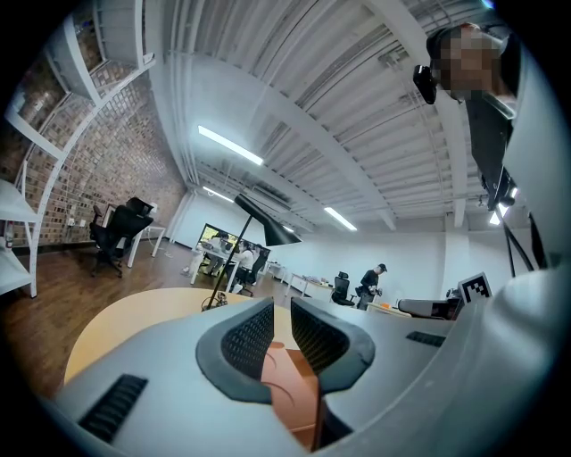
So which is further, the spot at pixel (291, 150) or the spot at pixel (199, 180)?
The spot at pixel (199, 180)

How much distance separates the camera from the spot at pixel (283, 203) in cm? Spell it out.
Four hundred twenty-five centimetres

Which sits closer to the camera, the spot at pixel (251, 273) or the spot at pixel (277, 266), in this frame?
The spot at pixel (251, 273)

